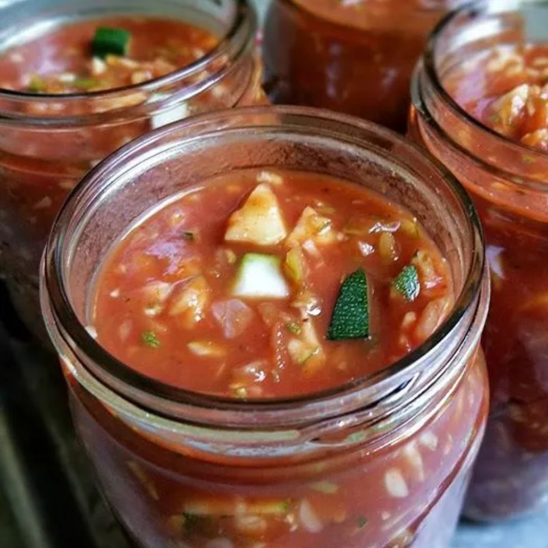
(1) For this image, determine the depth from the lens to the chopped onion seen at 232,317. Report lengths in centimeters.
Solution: 28.0 cm
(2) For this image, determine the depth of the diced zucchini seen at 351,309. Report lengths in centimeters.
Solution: 27.9 cm
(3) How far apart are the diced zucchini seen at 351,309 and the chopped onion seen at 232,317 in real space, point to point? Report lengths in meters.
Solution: 0.024 m
